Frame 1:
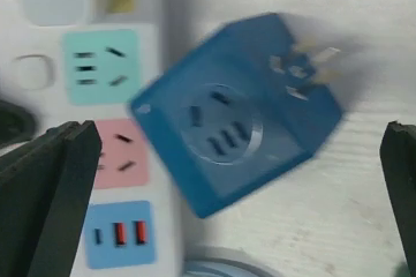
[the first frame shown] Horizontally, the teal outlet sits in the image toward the left.
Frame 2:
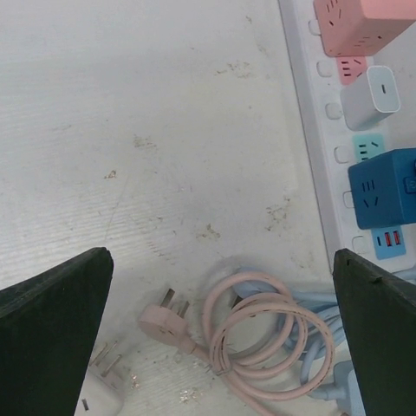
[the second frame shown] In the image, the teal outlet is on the right.
